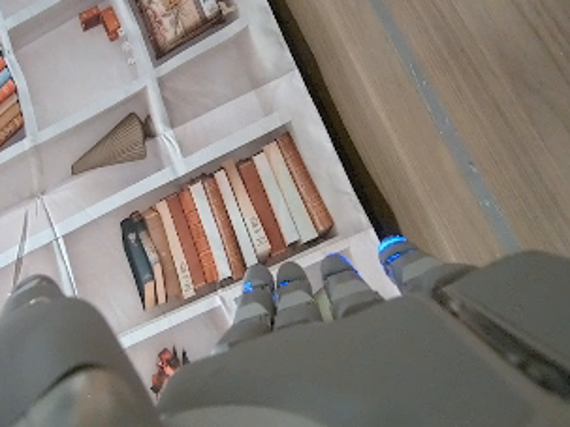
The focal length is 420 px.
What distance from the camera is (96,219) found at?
1.778 ft

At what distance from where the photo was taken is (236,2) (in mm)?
593

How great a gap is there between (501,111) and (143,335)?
42.6 cm

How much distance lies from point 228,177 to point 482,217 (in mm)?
302

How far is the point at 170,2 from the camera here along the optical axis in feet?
2.002

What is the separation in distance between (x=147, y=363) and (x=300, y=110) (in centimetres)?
35.8

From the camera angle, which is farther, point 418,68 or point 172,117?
point 172,117

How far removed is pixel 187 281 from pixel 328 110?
0.275 metres

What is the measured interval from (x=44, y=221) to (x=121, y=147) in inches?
5.91

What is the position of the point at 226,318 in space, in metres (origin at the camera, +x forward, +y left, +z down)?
(0.511, 0.075, 0.120)

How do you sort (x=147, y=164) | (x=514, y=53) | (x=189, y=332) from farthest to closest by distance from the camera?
(x=147, y=164) → (x=189, y=332) → (x=514, y=53)

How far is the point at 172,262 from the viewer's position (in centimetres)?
52.6

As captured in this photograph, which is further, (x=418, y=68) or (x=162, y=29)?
(x=162, y=29)

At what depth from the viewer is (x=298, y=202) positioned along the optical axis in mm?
529

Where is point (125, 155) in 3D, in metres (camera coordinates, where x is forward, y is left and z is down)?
(0.555, 0.227, -0.076)

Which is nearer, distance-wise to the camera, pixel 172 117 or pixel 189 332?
pixel 189 332

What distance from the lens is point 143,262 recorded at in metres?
0.528

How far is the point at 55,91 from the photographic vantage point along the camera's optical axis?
59.1 cm

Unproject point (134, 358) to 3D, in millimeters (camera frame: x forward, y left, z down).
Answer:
(506, 195, 173)

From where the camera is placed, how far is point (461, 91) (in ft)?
0.971

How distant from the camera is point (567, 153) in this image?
9.35 inches

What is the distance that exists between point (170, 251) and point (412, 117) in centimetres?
31.7

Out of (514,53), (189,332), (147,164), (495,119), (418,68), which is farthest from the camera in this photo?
(147,164)
